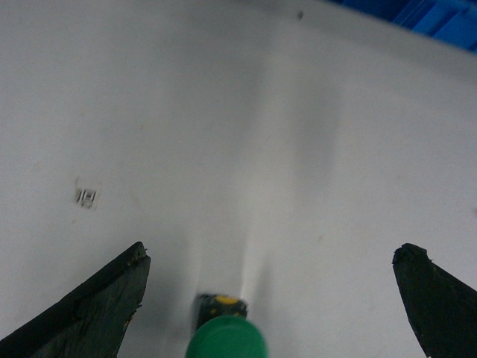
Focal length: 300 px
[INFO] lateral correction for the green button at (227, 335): left
